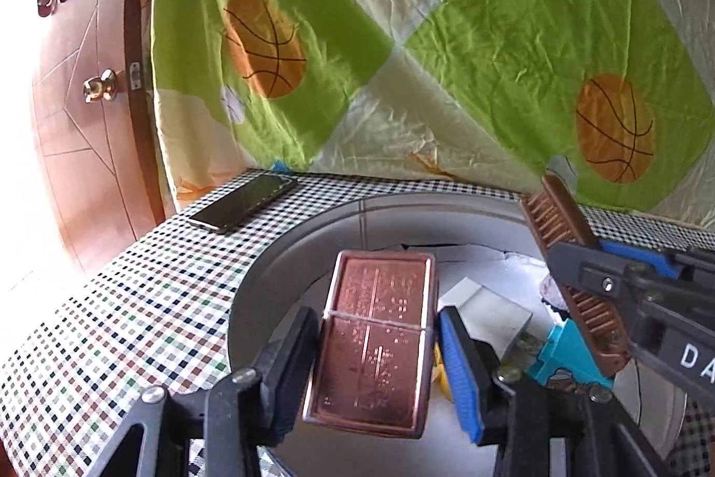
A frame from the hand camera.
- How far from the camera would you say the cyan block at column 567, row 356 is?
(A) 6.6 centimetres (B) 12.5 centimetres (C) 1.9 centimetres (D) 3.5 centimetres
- (B)
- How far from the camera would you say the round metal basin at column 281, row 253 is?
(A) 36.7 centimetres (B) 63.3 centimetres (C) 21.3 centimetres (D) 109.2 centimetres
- (C)
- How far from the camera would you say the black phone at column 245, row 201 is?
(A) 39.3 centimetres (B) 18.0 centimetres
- (A)
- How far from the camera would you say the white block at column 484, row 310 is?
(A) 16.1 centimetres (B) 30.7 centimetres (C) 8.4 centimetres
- (A)
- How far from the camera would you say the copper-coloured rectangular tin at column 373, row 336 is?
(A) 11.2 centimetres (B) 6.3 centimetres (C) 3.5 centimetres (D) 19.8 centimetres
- (A)
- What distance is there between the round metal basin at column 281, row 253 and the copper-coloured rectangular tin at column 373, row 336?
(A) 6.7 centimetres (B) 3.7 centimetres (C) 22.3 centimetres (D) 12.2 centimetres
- (D)
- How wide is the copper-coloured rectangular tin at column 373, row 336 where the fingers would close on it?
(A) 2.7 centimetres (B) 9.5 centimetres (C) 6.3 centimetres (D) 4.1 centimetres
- (D)
